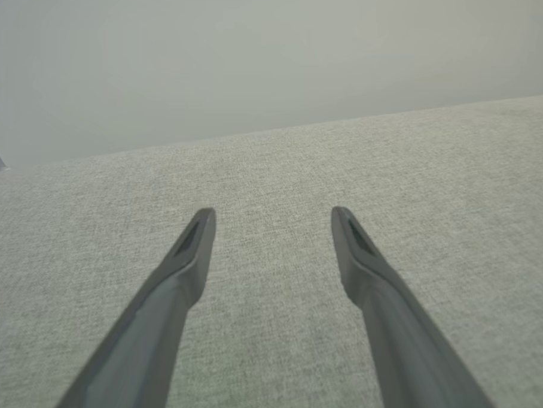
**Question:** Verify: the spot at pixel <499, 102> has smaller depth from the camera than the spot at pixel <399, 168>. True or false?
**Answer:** False

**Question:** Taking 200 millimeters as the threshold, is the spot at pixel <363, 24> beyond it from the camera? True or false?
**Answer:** True

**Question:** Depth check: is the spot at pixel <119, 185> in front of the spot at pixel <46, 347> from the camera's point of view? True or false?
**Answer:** False

